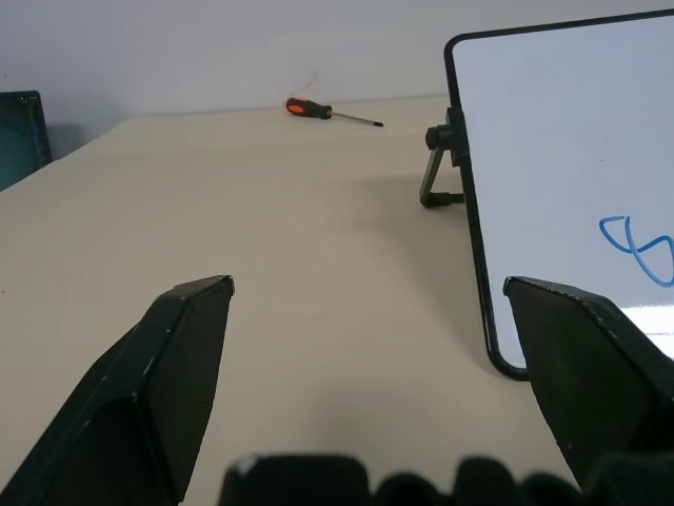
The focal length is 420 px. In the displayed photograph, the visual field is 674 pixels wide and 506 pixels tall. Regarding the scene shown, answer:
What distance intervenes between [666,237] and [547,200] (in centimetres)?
6.3

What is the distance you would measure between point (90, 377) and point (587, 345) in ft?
0.267

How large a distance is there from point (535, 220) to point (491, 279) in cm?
4.9

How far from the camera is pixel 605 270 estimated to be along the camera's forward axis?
0.713 feet

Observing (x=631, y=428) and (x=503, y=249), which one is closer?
(x=631, y=428)

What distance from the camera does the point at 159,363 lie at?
0.063 meters

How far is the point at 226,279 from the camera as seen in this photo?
10.0 cm

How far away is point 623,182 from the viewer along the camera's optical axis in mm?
241

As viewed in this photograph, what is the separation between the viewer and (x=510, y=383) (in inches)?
7.87

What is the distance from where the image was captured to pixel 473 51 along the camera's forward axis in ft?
0.899

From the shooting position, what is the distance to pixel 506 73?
0.882 feet

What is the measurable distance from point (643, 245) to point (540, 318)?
0.182m

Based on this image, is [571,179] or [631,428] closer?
[631,428]

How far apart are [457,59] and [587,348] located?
0.826 ft

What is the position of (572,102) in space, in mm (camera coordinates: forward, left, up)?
(260, -152, 96)

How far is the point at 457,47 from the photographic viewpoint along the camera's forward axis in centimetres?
27.5

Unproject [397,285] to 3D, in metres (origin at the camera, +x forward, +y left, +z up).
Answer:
(0.275, -0.042, -0.021)

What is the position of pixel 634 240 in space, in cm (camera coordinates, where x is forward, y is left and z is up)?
(22.2, -16.4, 0.7)

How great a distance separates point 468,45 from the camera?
10.81 inches

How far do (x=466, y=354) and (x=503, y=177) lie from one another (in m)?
0.110
